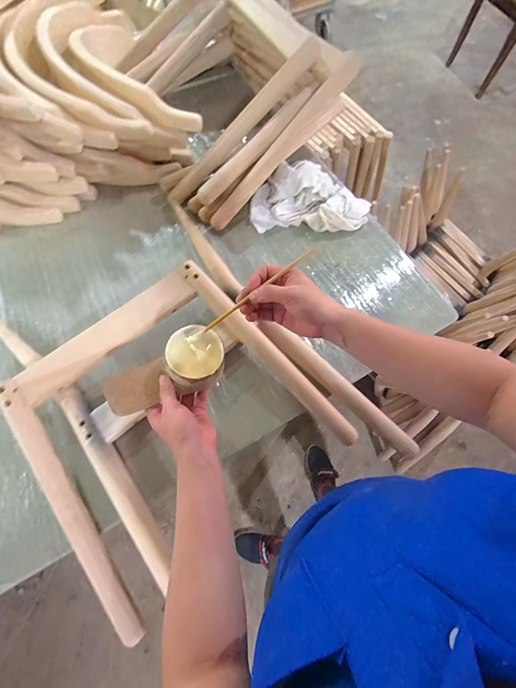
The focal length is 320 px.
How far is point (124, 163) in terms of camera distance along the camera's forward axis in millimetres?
710

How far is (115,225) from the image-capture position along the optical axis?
71.3 centimetres

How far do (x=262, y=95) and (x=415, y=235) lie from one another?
0.742 meters

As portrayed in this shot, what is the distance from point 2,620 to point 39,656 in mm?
177

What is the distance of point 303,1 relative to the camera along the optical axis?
2000mm

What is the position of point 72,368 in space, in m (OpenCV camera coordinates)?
(-0.314, 0.041, 0.546)

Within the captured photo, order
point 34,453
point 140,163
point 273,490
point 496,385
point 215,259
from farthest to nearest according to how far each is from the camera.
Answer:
point 273,490 → point 140,163 → point 215,259 → point 34,453 → point 496,385

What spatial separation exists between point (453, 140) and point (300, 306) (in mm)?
2644

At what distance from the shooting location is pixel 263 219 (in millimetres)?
715

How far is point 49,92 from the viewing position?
633mm

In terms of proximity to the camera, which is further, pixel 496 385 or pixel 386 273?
pixel 386 273

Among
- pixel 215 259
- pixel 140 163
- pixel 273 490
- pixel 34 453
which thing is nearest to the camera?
pixel 34 453

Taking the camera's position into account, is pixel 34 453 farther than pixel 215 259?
No

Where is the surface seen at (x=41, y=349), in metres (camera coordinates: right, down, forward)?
(-0.406, 0.010, 0.605)

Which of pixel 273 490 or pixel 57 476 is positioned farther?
pixel 273 490

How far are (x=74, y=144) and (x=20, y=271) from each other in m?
0.281

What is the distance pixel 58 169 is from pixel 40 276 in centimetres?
21.9

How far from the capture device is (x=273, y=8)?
67.4 cm

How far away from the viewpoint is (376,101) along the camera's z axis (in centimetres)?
217.7

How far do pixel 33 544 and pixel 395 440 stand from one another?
0.590 meters

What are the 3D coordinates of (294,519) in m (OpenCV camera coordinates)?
(0.137, 0.654, 1.199)

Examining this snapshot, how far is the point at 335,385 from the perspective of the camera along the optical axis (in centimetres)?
56.2

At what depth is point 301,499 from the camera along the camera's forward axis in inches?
48.32
